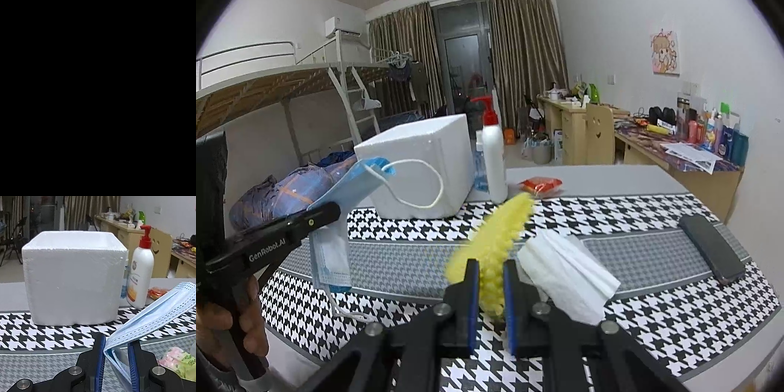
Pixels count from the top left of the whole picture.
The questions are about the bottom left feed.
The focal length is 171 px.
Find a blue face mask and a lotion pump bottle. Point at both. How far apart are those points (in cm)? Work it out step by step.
Blue face mask: at (159, 311), depth ≈ 12.0 cm
Lotion pump bottle: at (141, 270), depth ≈ 37.6 cm
Offset in the image plane ≈ 7.0 cm
Depth offset = 37.6 - 12.0 = 25.6 cm
Straight-line distance = √(offset in the image plane² + depth offset²) = √(7.0² + 25.6²) = 26.5 cm
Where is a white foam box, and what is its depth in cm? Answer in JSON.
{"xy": [73, 278], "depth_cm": 28.2}
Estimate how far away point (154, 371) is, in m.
0.076
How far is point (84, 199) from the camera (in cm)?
322.3
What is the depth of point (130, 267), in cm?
40.9
